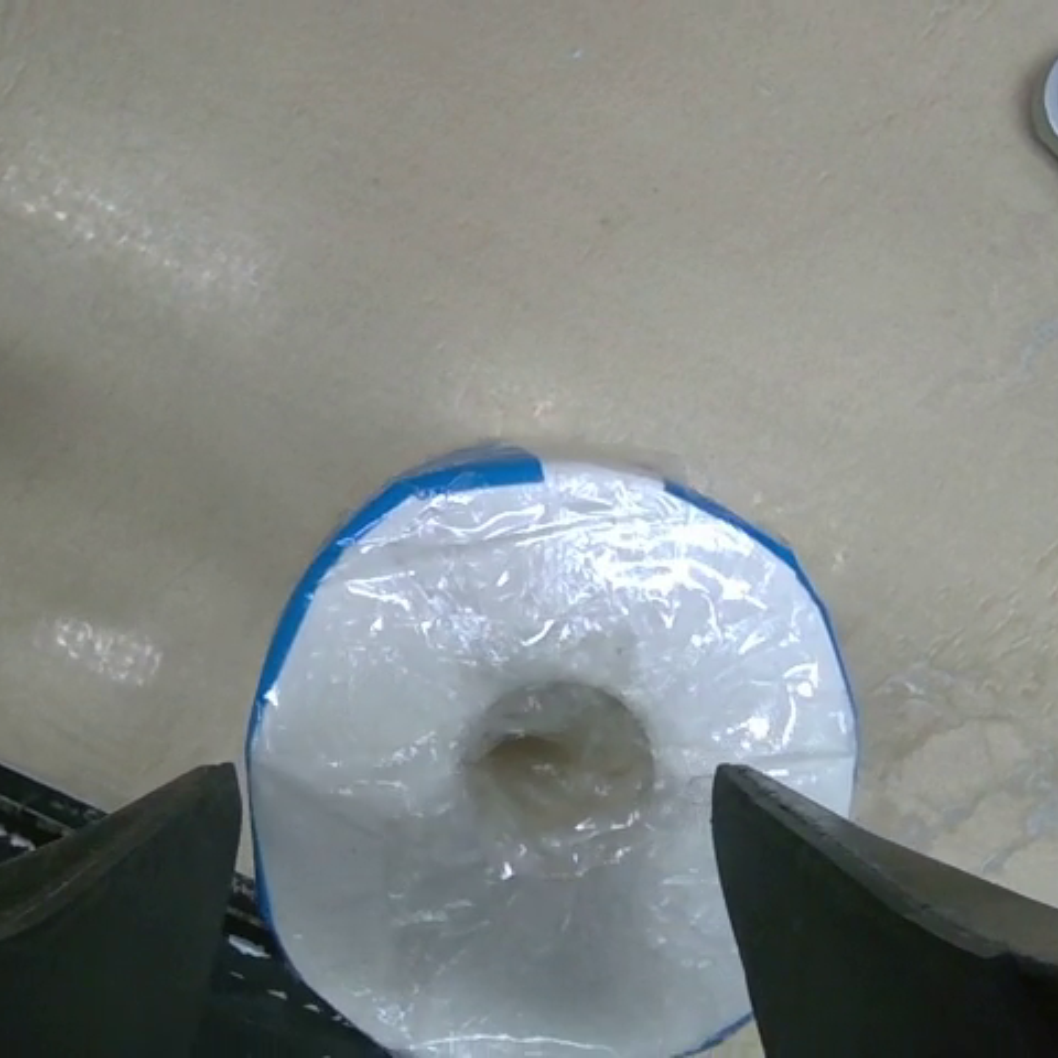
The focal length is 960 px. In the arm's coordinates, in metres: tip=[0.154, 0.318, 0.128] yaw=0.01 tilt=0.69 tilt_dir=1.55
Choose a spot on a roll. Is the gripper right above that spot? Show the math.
Roll: pixel (552, 640)
Going straight down, the gripper lands at: (471, 756)
Gap right in the image ≈ 0.012 m
Gap up in the image ≈ 0.020 m
Image right, in the arm's axes = (cos(yaw), sin(yaw)) = (cos(0.01), sin(0.01)) = (1.000, 0.010)
Image up, in the arm's axes = (-sin(yaw), cos(yaw)) = (-0.010, 1.000)
Move = gap right · image right + gap up · image up = 0.012 · (1.000, 0.010) + 0.020 · (-0.010, 1.000) = (0.012, 0.020) m
Goal = tip + move = (0.154, 0.318) + (0.012, 0.020) = (0.166, 0.338) m
Length of the move = √(0.012² + 0.020²) = 0.023 m
Lined up (within 0.02 m)? 0.023 ≥ 0.02, so no
